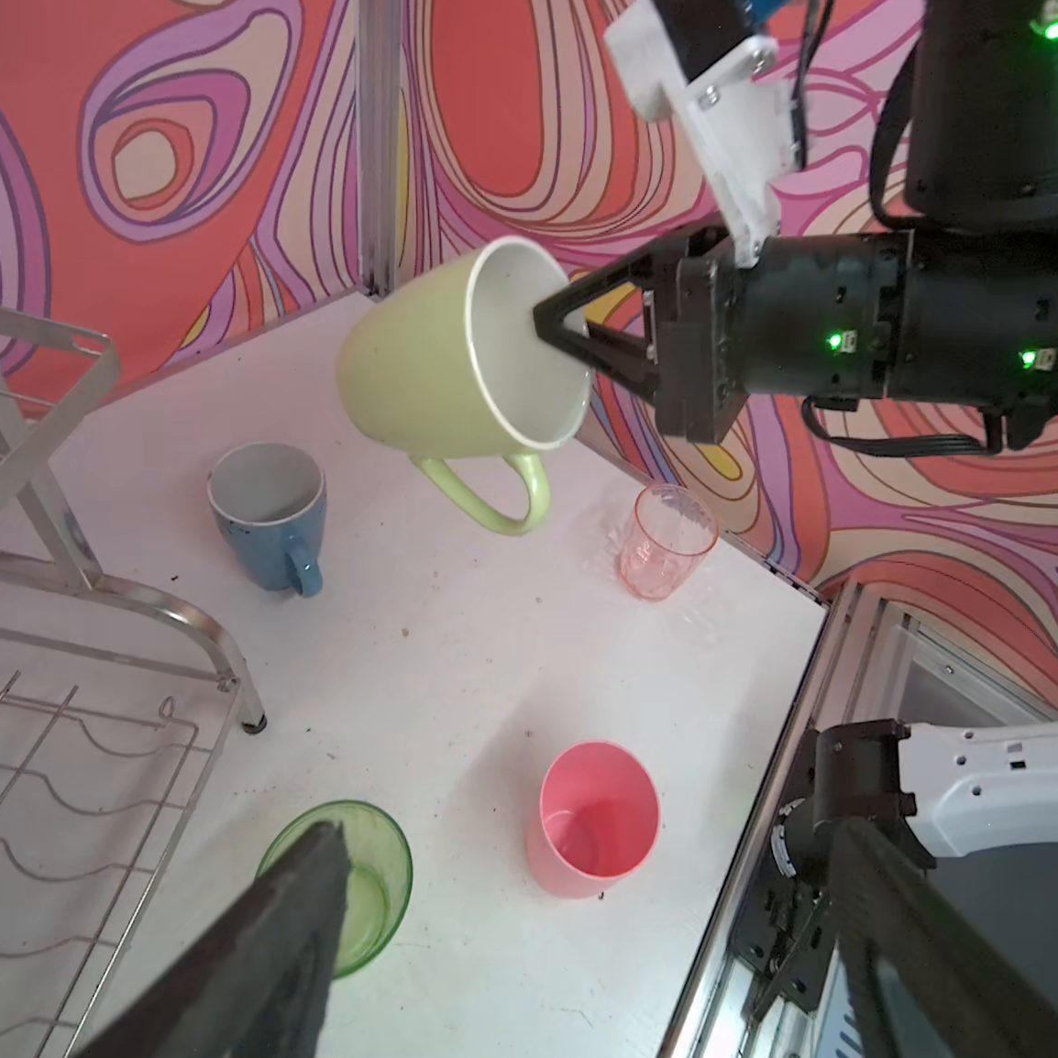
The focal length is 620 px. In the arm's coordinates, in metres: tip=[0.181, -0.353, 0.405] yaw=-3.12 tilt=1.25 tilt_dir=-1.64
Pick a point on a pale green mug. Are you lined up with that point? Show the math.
Pale green mug: at (415, 360)
Where the gripper would land, going straight down: below the image
Gap right in the image: about -0.054 m
Gap up in the image: about 0.186 m
Image right, in the arm's axes = (cos(yaw), sin(yaw)) = (cos(-3.12), sin(-3.12)) = (-1.000, -0.022)
Image up, in the arm's axes = (-sin(yaw), cos(yaw)) = (0.022, -1.000)
Move = gap right * image right + gap up * image up = -0.054 * (-1.000, -0.022) + 0.186 * (0.022, -1.000) = (0.058, -0.185) m
Target = tip + move = (0.181, -0.353) + (0.058, -0.185) = (0.239, -0.538) m
Length of the move = sqrt(0.058^2 + (-0.185)^2) = 0.194 m
Lined up (within 0.02 m)? 0.194 >= 0.02, so no
